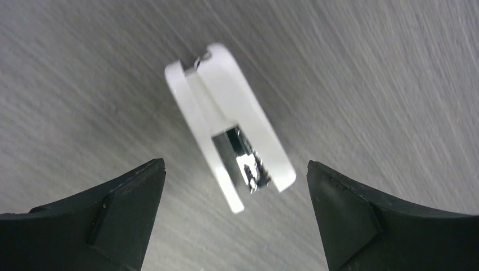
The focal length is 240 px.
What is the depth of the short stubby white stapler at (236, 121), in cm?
14.0
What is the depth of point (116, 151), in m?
0.159
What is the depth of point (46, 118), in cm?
14.3
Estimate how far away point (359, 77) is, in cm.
17.4
